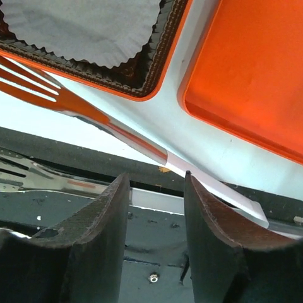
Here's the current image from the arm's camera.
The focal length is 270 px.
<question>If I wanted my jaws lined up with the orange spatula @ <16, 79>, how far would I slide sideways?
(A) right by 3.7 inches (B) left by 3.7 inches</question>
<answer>(B)</answer>
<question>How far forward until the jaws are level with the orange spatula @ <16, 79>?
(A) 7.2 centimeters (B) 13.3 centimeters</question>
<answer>(A)</answer>
